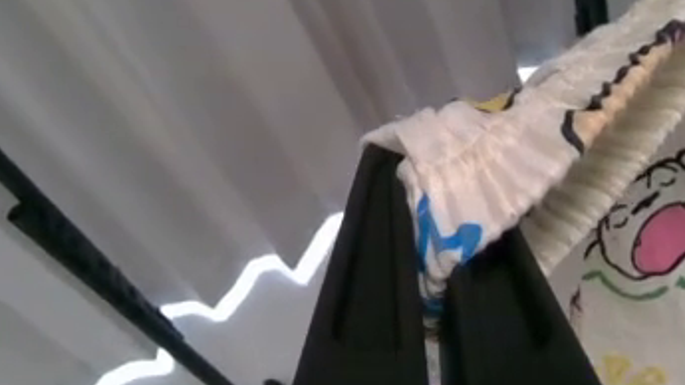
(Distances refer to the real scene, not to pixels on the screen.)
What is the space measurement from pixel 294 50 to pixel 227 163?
0.832 feet

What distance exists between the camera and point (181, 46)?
1.11 m

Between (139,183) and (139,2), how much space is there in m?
0.34

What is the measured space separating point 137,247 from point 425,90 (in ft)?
2.20

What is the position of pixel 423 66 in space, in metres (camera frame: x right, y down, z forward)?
(0.172, -0.265, 1.350)

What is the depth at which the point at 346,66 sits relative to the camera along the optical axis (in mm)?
1291

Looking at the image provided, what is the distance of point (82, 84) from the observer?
1076mm

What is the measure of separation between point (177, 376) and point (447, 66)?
862 millimetres

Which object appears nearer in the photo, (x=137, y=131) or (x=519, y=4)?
(x=137, y=131)

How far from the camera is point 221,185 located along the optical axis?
1.28 meters

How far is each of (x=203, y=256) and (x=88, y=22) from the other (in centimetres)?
52.5

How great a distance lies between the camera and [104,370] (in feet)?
4.50

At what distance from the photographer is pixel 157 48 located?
109.5cm

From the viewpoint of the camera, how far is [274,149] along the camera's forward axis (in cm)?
131.6

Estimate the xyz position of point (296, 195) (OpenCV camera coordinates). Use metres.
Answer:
(-0.096, 0.006, 1.388)

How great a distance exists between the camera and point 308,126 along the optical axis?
131.5cm

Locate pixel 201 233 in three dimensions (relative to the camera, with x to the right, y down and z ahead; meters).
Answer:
(-0.284, 0.082, 1.321)

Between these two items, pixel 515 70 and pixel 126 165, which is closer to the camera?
pixel 126 165

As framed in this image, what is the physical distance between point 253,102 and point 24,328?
60.9cm

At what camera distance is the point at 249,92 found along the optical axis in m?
1.22
